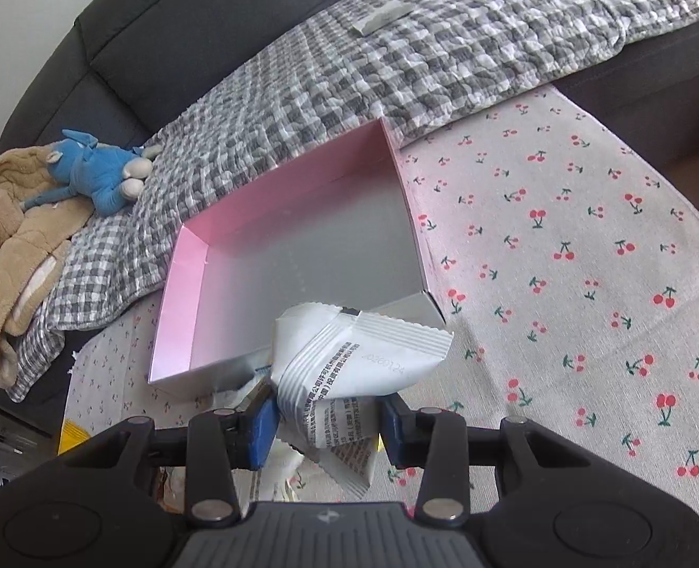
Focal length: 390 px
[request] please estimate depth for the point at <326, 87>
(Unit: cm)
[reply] 39.1 cm
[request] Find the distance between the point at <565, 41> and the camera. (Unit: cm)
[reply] 29.9 cm
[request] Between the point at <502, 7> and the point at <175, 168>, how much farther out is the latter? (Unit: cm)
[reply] 23.2 cm
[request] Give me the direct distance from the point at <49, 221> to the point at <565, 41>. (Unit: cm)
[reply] 100.7 cm
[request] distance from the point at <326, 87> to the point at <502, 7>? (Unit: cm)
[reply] 22.1 cm
